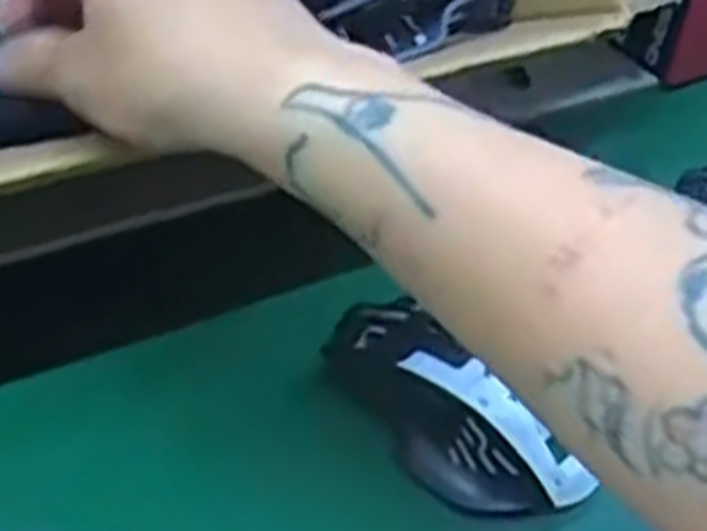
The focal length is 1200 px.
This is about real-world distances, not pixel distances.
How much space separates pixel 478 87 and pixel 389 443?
274 millimetres

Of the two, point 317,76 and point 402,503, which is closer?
point 317,76

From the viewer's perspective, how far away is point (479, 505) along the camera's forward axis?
43.7 centimetres

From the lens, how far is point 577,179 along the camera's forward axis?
0.311m

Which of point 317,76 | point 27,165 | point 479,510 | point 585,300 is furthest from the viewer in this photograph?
point 479,510

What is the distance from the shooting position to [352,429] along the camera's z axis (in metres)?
0.460

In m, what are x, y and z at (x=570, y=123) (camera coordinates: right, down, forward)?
(0.133, -0.087, 0.734)

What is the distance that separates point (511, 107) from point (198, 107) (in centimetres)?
35.8

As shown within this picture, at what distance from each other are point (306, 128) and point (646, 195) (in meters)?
0.092

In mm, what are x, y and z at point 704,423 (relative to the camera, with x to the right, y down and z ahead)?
(82, 37, 279)

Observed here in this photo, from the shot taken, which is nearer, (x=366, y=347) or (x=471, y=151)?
(x=471, y=151)

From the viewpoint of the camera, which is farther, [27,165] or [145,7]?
[27,165]

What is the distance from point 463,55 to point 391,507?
7.75 inches

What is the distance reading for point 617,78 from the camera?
68.9 centimetres

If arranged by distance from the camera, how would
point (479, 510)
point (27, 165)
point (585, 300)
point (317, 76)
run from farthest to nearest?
point (479, 510)
point (27, 165)
point (317, 76)
point (585, 300)

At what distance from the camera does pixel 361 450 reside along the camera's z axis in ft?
1.498

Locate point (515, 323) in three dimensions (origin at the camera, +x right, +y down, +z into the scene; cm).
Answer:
(4.2, 1.5, 31.1)

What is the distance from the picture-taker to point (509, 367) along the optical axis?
0.319m

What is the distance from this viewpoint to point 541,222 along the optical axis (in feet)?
1.003

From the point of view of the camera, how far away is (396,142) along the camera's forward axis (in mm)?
318

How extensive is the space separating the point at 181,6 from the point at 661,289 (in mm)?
157

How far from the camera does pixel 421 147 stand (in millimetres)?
317

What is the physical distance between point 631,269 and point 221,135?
0.406 ft
